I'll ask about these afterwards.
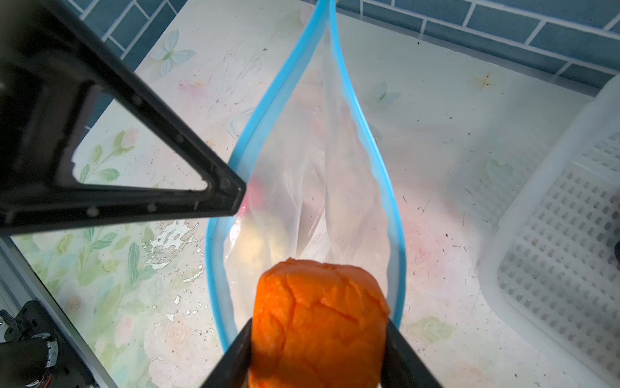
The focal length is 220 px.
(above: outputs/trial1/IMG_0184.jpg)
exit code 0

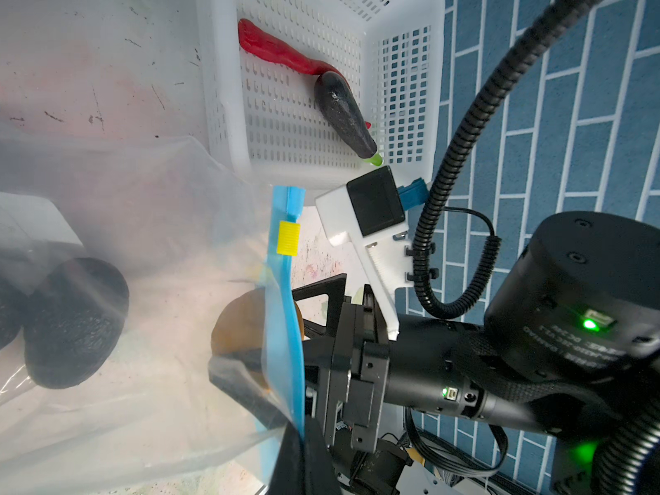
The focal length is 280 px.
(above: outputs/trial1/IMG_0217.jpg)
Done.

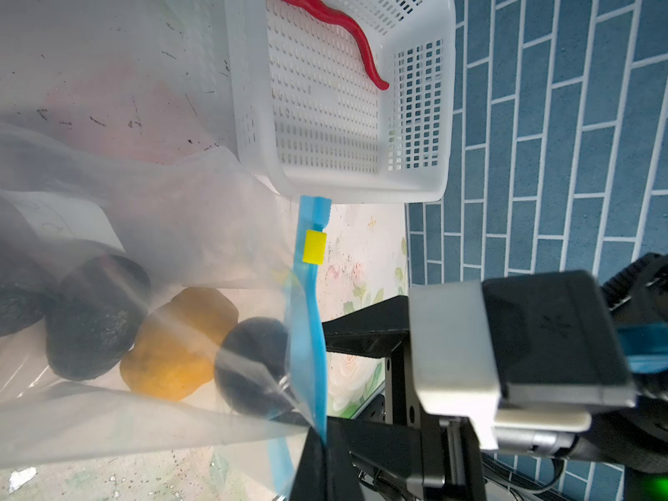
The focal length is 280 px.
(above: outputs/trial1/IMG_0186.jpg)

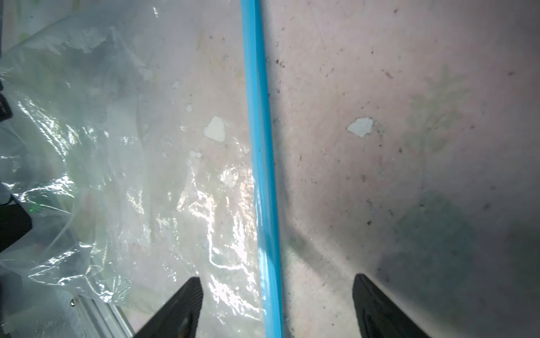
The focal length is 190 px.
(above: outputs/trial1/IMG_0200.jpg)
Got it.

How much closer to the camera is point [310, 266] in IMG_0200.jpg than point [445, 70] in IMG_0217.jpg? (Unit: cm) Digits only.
41
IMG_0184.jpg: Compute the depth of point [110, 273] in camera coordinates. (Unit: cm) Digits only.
38
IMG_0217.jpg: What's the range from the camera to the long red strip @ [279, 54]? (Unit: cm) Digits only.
30
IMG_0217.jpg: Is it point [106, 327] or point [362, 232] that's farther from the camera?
point [106, 327]
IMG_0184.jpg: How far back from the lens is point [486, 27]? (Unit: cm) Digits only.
34
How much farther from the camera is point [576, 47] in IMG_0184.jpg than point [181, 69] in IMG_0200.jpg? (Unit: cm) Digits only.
15
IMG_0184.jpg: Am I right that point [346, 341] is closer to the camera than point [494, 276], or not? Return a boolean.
True
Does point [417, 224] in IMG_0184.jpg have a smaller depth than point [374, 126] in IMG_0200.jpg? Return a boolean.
False
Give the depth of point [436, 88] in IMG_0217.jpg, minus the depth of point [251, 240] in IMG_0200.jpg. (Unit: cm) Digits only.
29
